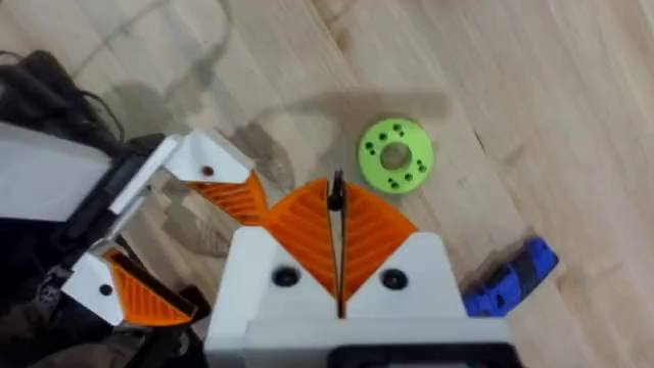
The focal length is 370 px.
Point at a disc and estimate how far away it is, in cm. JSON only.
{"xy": [394, 154], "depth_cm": 45.7}
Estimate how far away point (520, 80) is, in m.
0.44
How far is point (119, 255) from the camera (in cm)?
31.2
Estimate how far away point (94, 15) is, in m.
0.42
